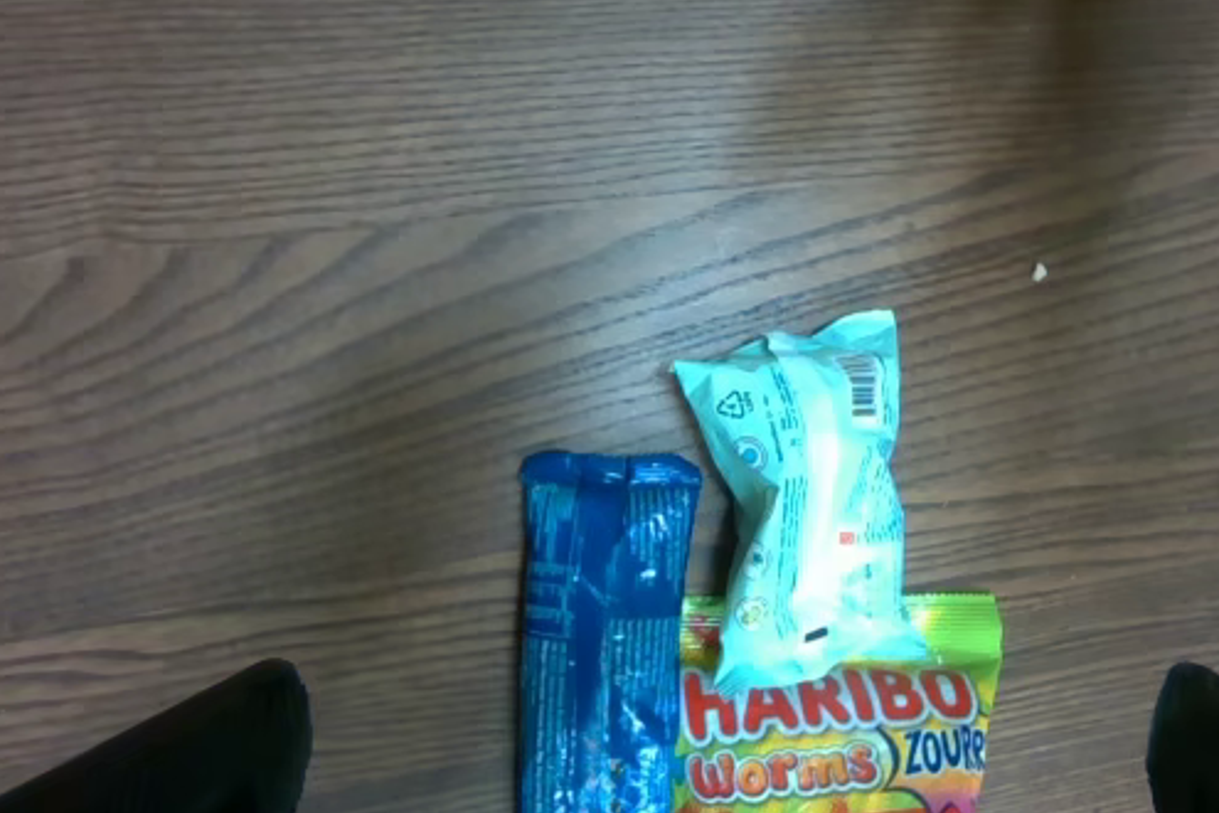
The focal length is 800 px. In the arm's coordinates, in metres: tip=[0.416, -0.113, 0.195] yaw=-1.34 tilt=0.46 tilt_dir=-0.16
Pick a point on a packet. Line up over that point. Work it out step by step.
Packet: at (611, 506)
Where the gripper would land: (614, 507)
Error right in the picture ~ -0.001 m
Error up in the picture ~ 0.000 m
Picture right, in the arm's axes = (cos(yaw), sin(yaw)) = (cos(-1.34), sin(-1.34)) = (0.229, -0.973)
Picture up, in the arm's axes = (-sin(yaw), cos(yaw)) = (0.973, 0.229)
Move = error right * picture right + error up * picture up = -0.001 * (0.229, -0.973) + 0.000 * (0.973, 0.229) = (0.000, 0.001) m
Goal = tip + move = (0.416, -0.113) + (0.000, 0.001) = (0.416, -0.112) m
Length of the move = sqrt(0.000**2 + 0.001**2) = 0.001 m
Lined up to begin with (within 0.02 m)? 0.001 < 0.02, so yes
